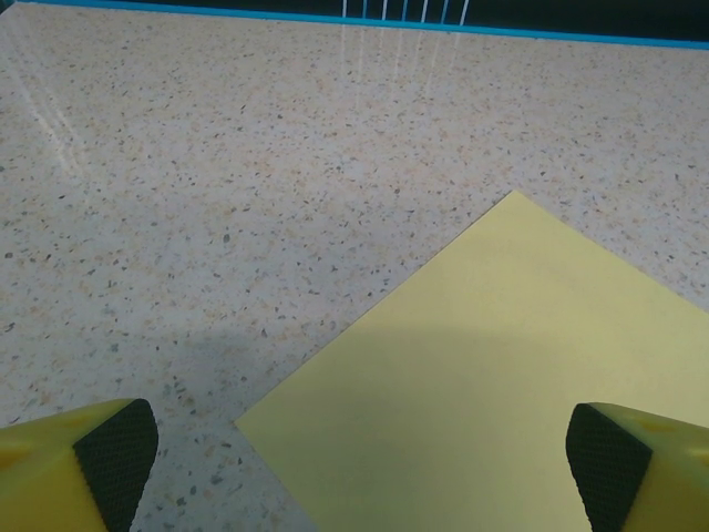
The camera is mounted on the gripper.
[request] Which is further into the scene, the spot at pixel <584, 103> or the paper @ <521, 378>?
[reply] The spot at pixel <584, 103>, I'd say.
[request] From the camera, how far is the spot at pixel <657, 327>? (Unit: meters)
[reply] Depth: 0.196 meters.
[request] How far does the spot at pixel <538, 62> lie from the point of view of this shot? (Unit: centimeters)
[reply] It's roughly 35.0 centimeters from the lens.
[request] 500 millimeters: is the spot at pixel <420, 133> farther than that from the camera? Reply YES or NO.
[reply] NO.
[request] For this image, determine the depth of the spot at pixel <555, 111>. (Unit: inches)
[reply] I'd estimate 12.1 inches.
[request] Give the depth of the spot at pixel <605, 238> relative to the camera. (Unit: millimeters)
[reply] I'd say 229 millimeters.
